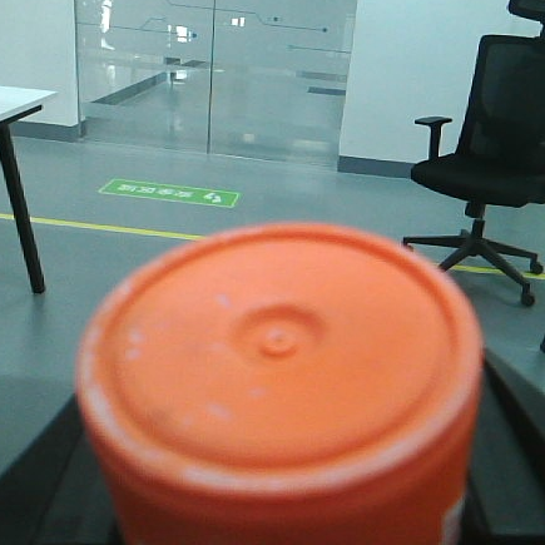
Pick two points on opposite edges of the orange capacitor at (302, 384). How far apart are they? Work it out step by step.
True size ≈ 4.8 cm
Edge pixels: (77, 384), (480, 384)
Size in pixels = 480 - 77 = 403 px
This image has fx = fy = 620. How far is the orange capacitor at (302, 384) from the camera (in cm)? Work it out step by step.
Distance from the camera = focal length · true size / size in pixels = 620 · 4.8 / 403 = 7.4 cm
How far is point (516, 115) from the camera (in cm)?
267.3
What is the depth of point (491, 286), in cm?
265.9
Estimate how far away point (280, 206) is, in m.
3.384
